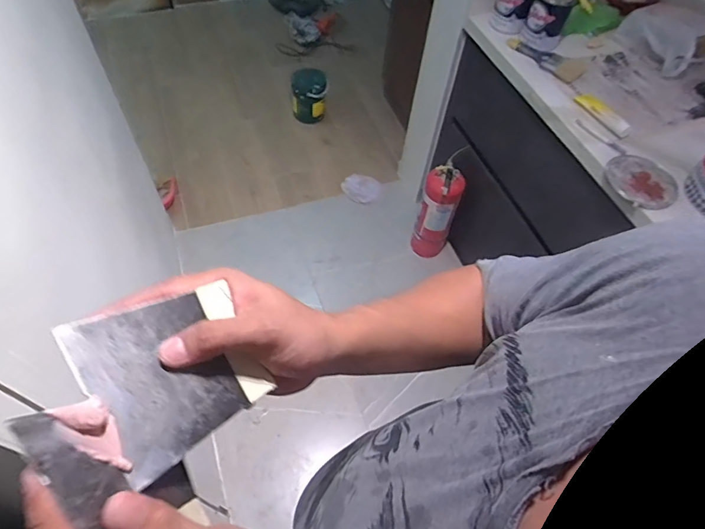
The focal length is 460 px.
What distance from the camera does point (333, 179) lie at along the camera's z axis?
2211 millimetres

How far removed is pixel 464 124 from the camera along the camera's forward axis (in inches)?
65.37

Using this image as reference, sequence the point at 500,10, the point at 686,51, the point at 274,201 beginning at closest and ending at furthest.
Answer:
the point at 686,51 → the point at 500,10 → the point at 274,201

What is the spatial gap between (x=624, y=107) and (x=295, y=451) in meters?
1.411

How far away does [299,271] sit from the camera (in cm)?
194.9

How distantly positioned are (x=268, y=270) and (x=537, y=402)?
175.9 cm

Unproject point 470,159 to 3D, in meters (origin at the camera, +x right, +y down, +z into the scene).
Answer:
(0.401, -0.356, 1.564)

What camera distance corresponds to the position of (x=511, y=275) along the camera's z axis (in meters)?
0.426

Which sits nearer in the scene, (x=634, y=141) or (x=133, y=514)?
(x=133, y=514)

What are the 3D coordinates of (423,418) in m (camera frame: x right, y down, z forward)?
(0.060, 0.129, 0.387)

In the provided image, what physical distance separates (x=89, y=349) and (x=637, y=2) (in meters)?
1.755

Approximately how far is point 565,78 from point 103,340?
51.75 inches

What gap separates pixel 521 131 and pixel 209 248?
1298mm

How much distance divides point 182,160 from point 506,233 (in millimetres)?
1750

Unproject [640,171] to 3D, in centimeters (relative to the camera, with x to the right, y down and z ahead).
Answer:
(65.9, -21.3, 105.1)

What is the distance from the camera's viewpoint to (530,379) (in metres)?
0.293

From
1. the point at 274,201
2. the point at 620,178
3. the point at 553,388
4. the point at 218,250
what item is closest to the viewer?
the point at 553,388

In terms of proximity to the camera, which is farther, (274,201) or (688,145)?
(274,201)

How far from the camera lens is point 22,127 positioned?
48.19 inches

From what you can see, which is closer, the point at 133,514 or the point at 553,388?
the point at 133,514

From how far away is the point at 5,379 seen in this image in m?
1.017

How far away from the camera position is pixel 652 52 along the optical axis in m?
1.216

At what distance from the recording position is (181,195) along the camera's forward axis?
2.106 m
